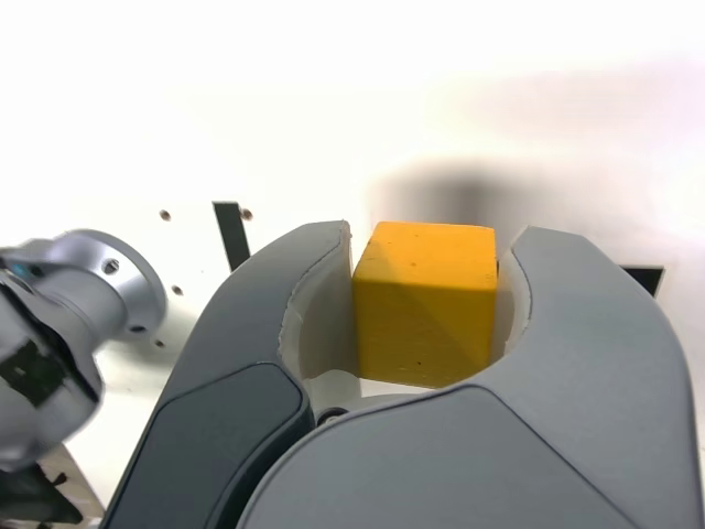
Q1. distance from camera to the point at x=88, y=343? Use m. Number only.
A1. 0.299

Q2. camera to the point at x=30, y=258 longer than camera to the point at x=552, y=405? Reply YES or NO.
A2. YES

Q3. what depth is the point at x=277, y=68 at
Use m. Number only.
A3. 0.244

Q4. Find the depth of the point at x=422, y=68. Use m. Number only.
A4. 0.229

